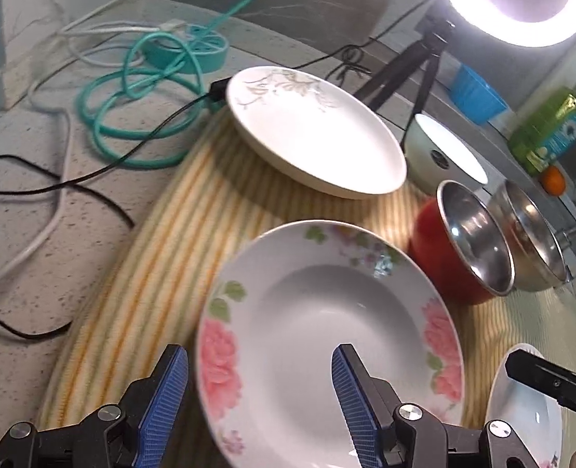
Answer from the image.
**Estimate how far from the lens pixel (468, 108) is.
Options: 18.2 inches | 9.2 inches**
18.2 inches

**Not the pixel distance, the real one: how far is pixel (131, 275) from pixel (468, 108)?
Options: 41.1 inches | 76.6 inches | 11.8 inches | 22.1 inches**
22.1 inches

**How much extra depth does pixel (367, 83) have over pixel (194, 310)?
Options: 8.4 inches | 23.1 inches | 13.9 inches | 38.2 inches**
8.4 inches

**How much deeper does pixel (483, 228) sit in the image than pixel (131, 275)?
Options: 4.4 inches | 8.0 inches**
4.4 inches

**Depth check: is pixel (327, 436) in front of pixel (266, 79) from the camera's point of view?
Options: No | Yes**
Yes

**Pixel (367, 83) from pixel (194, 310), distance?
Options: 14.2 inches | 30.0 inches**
14.2 inches

